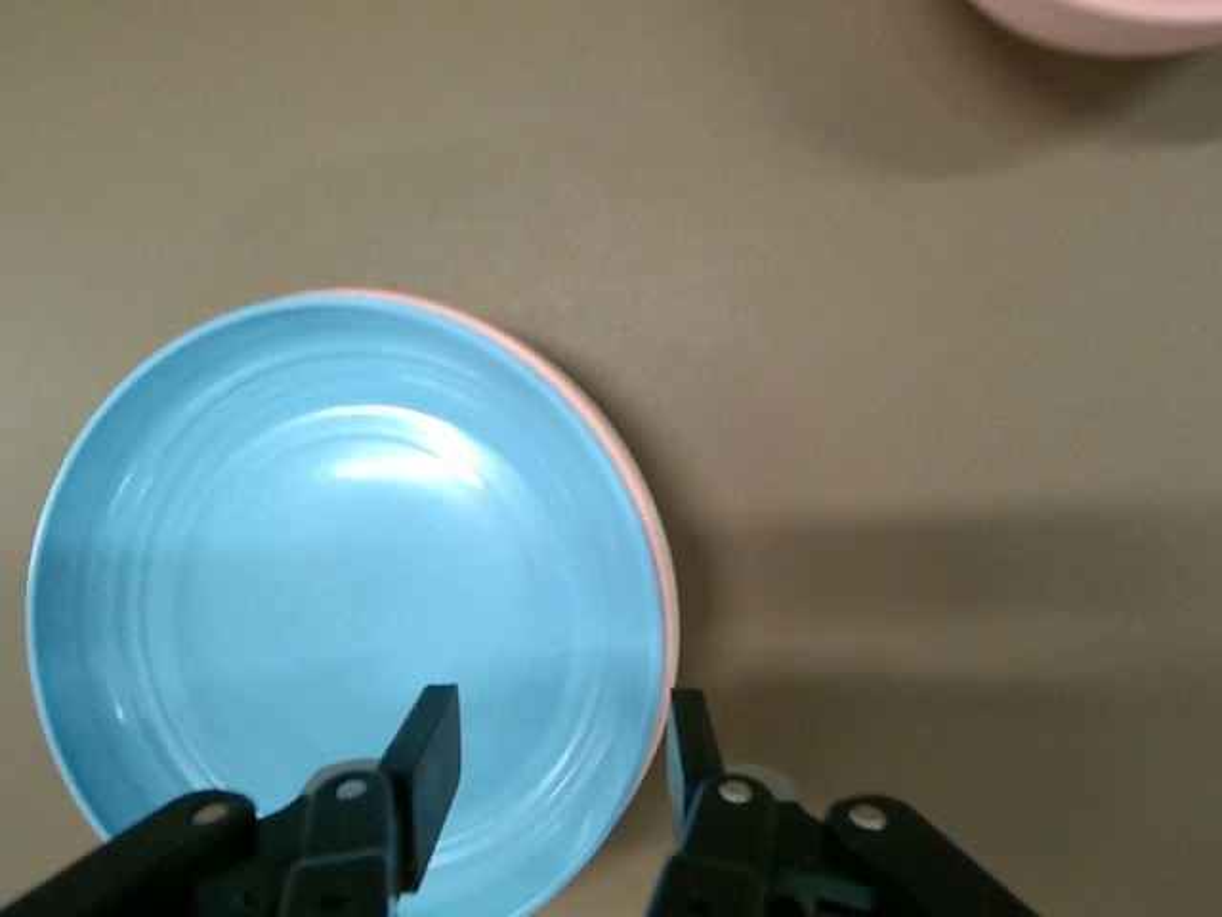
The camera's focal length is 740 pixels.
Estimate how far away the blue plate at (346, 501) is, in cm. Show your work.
True span ≈ 21.0 cm
Edges: (44, 513), (673, 672)
Span in the image = √((673 - 44)² + (672 - 513)²) = 649 px
Distance from the camera = focal length · true span / span in the image = 740 · 21.0 / 649 = 23.9 cm
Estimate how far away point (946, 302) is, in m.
0.220
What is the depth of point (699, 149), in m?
0.232
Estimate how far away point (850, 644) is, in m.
0.230
